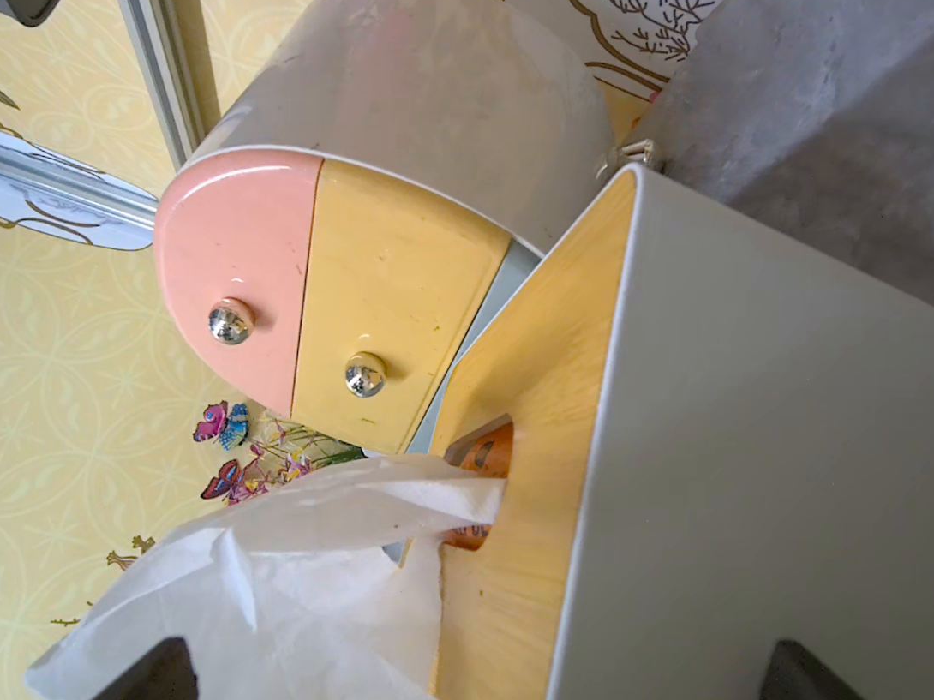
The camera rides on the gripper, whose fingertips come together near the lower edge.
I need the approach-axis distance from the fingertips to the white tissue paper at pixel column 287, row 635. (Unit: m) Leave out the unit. 0.025
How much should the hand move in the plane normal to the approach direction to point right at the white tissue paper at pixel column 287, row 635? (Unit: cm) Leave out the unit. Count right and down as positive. [-4.1, 2.5]
